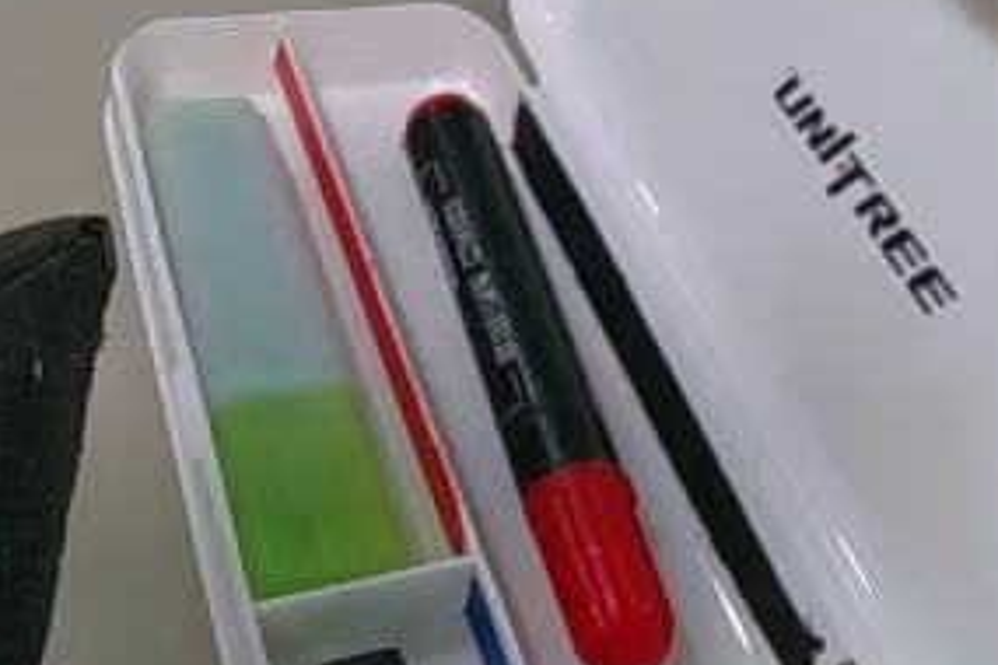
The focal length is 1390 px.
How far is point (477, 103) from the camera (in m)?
0.31
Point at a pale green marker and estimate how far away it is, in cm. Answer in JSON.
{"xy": [306, 484], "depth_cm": 22.7}
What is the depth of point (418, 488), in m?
0.24
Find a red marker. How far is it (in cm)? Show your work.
Location: (579, 502)
Opposite edges: (493, 403), (582, 373)
Size in pixels = √((582 - 493)² + (403 - 373)²) = 94 px
Real size ≈ 1.7 cm
Depth = focal length · real size / size in pixels = 1390 · 1.7 / 94 = 25.1 cm
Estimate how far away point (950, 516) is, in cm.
21.7
